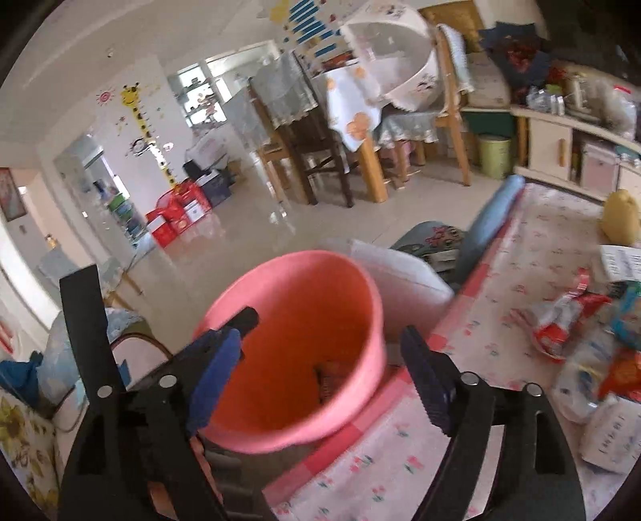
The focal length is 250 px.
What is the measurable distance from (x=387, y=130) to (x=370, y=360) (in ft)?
4.451

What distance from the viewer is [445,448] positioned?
0.131 metres

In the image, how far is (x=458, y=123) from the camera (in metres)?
0.959

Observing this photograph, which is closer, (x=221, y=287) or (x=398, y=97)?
(x=398, y=97)

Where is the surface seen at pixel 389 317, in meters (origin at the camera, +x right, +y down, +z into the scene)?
(0.080, 0.062, 0.284)

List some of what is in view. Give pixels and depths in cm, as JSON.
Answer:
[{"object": "blue roll", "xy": [492, 216], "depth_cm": 27.7}, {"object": "floral tablecloth", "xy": [533, 240], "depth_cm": 23.4}]

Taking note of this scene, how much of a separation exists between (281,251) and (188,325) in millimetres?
685

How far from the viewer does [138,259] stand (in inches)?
103.80

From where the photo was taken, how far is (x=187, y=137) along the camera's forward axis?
245.1cm

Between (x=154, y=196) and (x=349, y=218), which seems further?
(x=154, y=196)

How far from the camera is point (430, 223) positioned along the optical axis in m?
0.638

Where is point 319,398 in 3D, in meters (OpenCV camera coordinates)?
(-0.004, 0.176, 0.293)

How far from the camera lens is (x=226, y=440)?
0.473 feet

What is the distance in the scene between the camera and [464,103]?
1.026m

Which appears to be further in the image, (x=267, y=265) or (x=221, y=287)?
(x=221, y=287)

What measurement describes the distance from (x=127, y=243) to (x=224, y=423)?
4023mm

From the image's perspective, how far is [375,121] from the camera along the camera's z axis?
3.394ft

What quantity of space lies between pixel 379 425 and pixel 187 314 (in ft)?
4.595
